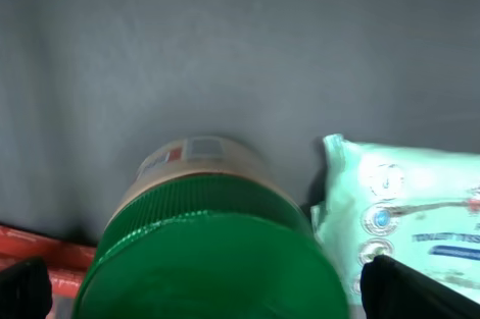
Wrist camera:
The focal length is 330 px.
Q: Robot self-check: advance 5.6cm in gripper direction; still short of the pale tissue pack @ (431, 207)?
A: No.
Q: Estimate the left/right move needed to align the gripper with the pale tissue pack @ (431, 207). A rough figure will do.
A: Right: 9cm.
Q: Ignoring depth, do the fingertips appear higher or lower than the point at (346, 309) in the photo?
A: Higher.
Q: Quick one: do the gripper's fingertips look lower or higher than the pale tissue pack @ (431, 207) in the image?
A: Lower.
